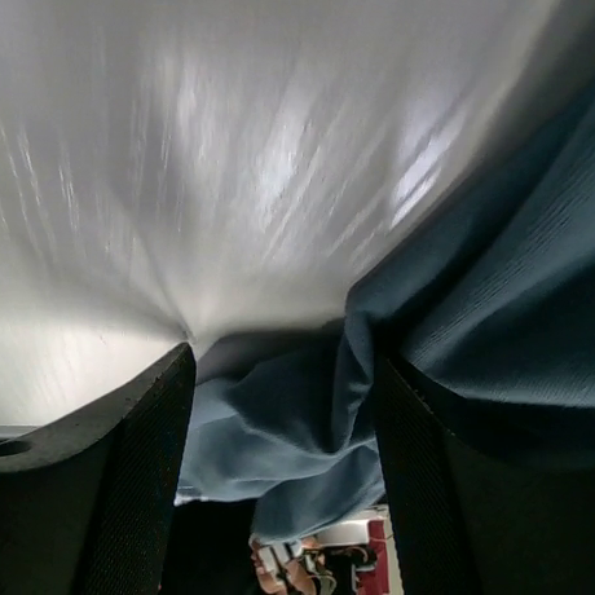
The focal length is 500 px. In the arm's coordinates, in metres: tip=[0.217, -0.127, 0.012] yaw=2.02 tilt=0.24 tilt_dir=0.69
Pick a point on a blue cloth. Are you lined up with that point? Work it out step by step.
Blue cloth: at (541, 298)
Where the gripper would land: (274, 339)
Error right in the picture: about 0.060 m
Error up in the picture: about 0.040 m
Picture right, in the arm's axes = (cos(yaw), sin(yaw)) = (cos(2.02), sin(2.02)) = (-0.434, 0.901)
Picture up, in the arm's axes = (-sin(yaw), cos(yaw)) = (-0.901, -0.434)
Move = error right * picture right + error up * picture up = 0.060 * (-0.434, 0.901) + 0.040 * (-0.901, -0.434) = (-0.062, 0.037) m
Target = tip + move = (0.217, -0.127) + (-0.062, 0.037) = (0.155, -0.090) m
Length of the move = sqrt((-0.062)^2 + 0.037^2) = 0.072 m
Lined up (within 0.02 m)? 0.072 >= 0.02, so no
